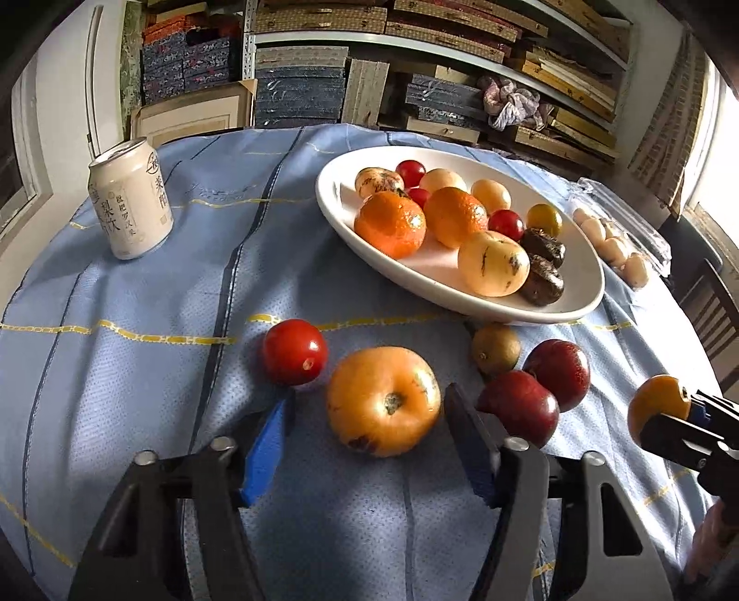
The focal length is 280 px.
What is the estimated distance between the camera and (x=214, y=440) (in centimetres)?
7.5

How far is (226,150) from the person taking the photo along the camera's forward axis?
0.342 m

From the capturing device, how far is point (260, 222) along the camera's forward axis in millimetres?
215

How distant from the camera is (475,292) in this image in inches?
6.68

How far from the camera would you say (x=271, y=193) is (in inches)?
9.79

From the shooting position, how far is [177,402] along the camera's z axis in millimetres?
113

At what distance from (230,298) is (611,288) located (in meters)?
0.356

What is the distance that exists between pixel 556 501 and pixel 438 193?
0.680ft

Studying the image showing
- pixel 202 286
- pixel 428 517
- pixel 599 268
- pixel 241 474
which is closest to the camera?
pixel 241 474

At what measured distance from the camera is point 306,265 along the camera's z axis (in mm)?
181

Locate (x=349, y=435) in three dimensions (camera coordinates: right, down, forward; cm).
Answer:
(-0.8, 4.3, 9.5)

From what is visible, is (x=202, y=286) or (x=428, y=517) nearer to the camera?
(x=428, y=517)

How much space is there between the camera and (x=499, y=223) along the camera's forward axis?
0.682 feet

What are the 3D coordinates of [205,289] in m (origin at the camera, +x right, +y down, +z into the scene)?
(-0.107, -0.016, 0.162)

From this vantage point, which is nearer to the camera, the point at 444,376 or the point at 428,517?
the point at 428,517

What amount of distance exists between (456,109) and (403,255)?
1.271 meters

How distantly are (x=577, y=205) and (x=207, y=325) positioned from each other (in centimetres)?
45.8

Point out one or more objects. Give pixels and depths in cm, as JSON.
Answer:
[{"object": "large yellow-orange fruit", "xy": [384, 401], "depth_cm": 9.8}, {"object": "white plate", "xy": [582, 296], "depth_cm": 16.9}, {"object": "tabletop", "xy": [138, 370], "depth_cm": 11.8}]
